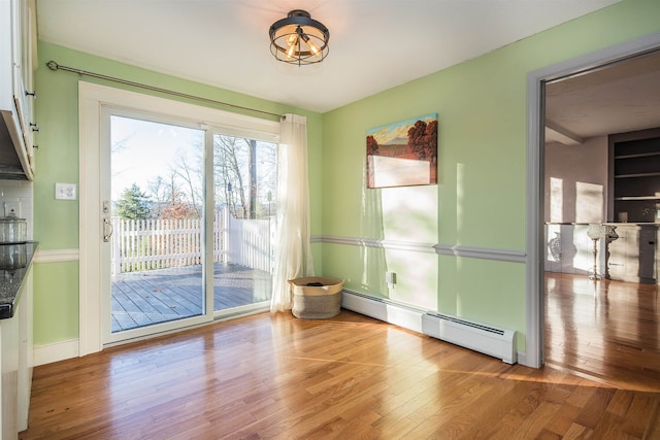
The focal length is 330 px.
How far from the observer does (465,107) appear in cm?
273

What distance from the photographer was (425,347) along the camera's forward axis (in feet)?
8.84

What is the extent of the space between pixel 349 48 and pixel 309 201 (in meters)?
1.89

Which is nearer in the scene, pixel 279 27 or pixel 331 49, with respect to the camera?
pixel 279 27

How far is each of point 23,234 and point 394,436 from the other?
2.62m

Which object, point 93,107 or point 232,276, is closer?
point 93,107

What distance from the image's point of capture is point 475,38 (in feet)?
7.80

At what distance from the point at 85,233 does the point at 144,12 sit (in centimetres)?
167

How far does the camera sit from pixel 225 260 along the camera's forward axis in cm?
341

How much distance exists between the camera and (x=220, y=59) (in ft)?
8.87

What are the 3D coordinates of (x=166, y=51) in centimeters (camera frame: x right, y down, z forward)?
(-127, -132, 257)

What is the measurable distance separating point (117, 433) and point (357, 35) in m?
2.76

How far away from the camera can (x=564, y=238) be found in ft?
19.3

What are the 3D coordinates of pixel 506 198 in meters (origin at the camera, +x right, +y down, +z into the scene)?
(1.33, -0.16, 2.48)

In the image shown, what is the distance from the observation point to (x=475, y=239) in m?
2.67

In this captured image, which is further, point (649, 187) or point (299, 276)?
point (649, 187)

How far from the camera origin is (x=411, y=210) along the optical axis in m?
3.18

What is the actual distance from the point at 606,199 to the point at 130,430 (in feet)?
24.1

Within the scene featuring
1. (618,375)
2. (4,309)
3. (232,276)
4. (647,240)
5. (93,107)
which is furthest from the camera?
(647,240)

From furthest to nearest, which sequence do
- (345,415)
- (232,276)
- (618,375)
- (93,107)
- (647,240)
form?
(647,240), (232,276), (93,107), (618,375), (345,415)

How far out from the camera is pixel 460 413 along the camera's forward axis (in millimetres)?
1807

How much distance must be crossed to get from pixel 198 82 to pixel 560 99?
161 inches

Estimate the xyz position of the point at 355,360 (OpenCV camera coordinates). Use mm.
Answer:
(189, 1048, 2471)
